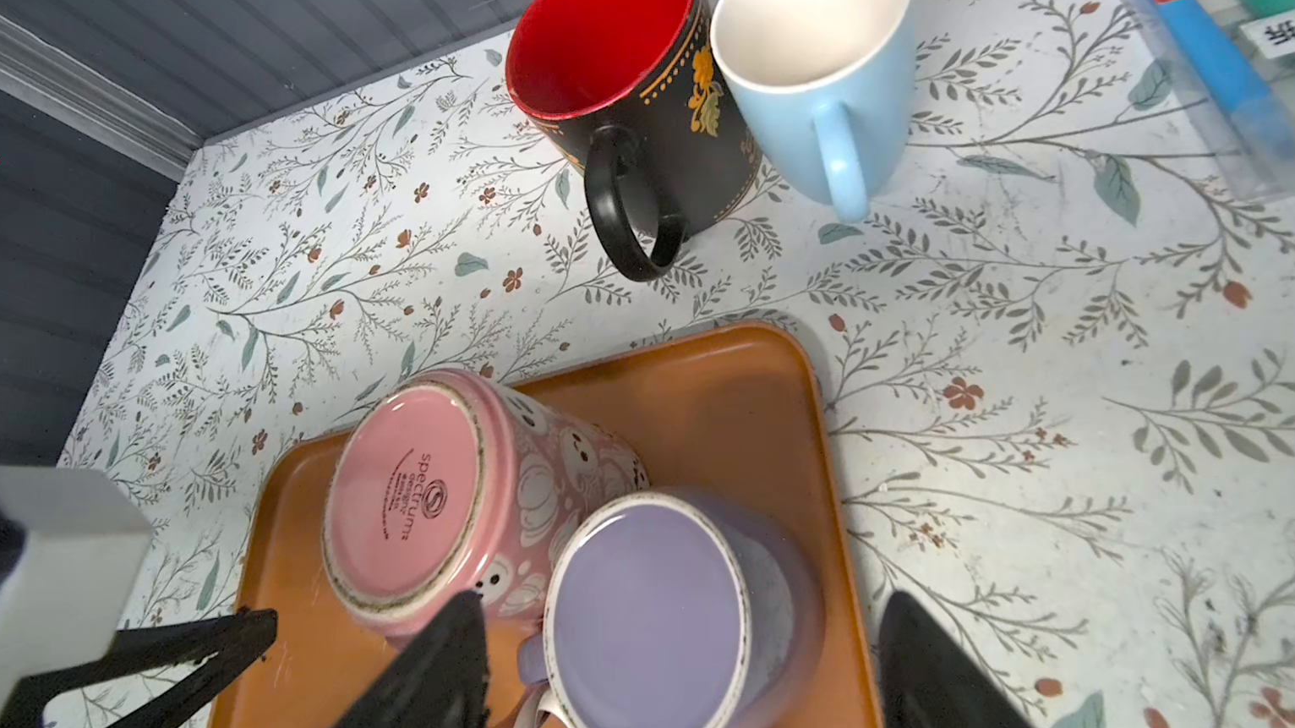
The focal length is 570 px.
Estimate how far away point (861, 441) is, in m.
0.260
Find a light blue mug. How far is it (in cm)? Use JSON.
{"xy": [810, 22], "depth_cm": 27.8}
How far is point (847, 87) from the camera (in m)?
0.217
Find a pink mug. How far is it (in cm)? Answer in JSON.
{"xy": [472, 476], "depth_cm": 19.2}
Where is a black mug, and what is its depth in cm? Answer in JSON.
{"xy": [669, 124], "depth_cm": 26.5}
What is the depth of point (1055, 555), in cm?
21.7
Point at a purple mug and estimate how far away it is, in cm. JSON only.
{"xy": [674, 649], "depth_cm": 17.6}
